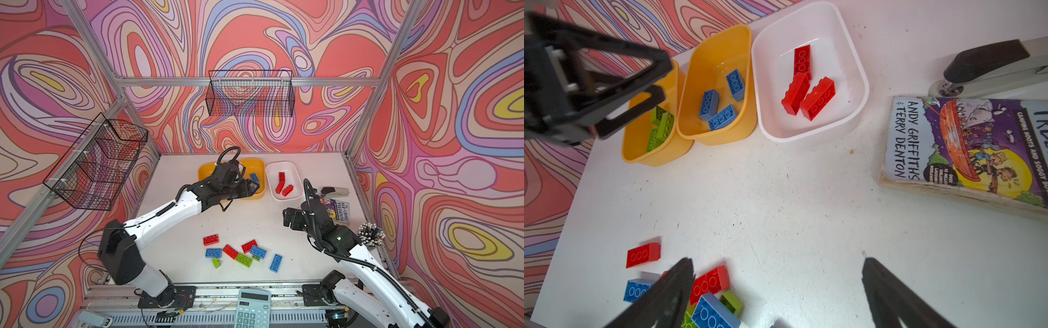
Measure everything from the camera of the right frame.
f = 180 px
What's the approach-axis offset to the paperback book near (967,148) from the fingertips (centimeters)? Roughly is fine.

13 cm

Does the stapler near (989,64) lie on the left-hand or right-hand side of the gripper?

right

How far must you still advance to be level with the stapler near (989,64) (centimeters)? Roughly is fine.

17 cm

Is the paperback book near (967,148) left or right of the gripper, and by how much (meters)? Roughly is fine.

right 0.22 m

